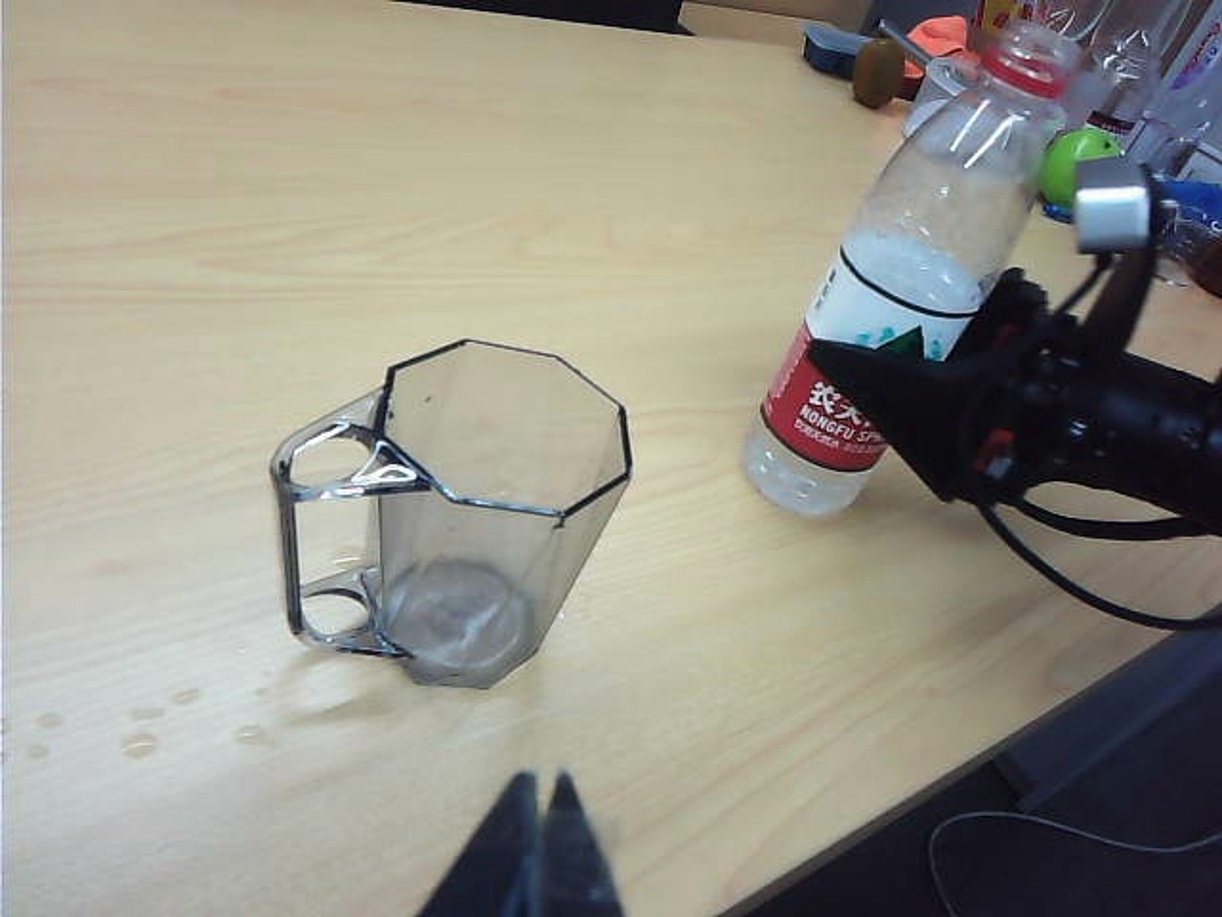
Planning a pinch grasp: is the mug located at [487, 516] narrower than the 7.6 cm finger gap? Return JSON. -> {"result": false}
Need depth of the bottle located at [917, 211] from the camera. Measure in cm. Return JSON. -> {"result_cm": 34.7}
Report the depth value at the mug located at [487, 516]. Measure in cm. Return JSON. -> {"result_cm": 24.8}
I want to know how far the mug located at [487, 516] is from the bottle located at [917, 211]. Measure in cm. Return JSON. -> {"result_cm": 21.8}
